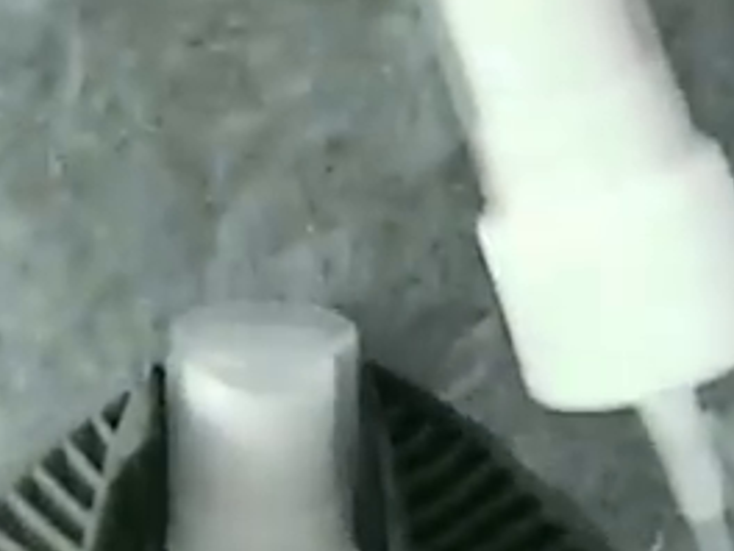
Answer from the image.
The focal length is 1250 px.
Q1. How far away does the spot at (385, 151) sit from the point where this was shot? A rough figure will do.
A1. about 4 inches

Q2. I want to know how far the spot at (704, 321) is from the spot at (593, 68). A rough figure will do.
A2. about 1 inch

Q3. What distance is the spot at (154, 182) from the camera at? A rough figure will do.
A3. about 4 inches

